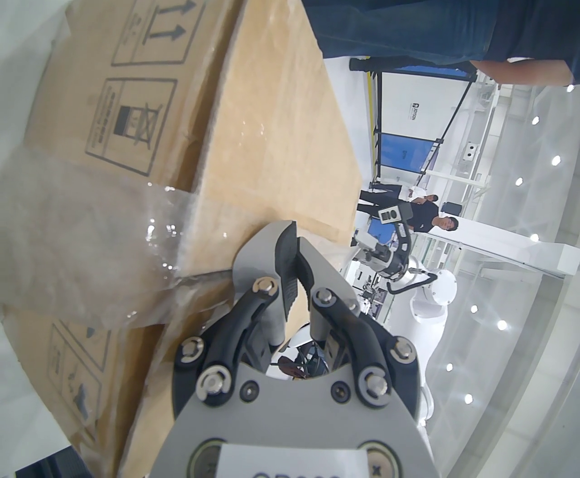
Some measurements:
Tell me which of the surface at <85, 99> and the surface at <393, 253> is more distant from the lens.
surface at <393, 253>
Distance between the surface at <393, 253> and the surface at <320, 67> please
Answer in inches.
15.1
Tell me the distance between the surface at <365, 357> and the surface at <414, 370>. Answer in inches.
0.6
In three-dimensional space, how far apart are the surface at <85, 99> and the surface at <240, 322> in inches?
4.7
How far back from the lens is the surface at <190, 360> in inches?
2.6
